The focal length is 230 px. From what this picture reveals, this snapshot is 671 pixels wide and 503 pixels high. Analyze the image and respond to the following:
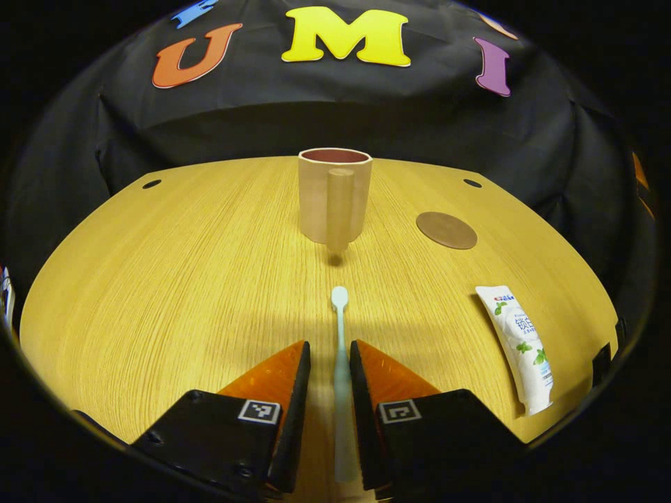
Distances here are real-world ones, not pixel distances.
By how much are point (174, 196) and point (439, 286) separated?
18.00 inches

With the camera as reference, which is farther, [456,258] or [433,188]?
[433,188]

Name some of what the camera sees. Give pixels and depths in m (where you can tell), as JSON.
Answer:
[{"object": "toothbrush", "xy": [340, 334], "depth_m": 0.147}, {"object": "cup", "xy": [335, 194], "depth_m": 0.167}, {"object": "table", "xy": [181, 279], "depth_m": 0.182}, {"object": "toothpaste", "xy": [521, 346]}, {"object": "coaster", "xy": [446, 229], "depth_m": 0.270}]

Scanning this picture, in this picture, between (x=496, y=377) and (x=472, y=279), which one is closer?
(x=496, y=377)

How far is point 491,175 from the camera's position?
1.944 ft

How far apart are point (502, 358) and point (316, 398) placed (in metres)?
0.154

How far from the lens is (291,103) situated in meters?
0.432

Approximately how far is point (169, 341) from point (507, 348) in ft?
0.893

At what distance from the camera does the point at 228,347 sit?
135 mm

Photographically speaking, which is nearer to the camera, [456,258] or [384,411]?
[384,411]

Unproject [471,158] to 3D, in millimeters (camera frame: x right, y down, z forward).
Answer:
(430, -338, 555)

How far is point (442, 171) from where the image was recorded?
0.498 metres

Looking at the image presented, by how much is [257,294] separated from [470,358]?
0.610ft

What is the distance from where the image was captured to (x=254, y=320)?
157 mm

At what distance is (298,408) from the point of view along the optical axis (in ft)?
0.230

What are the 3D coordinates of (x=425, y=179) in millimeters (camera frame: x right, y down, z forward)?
(190, -173, 425)

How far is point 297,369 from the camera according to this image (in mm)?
101

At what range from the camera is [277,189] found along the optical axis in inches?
13.66
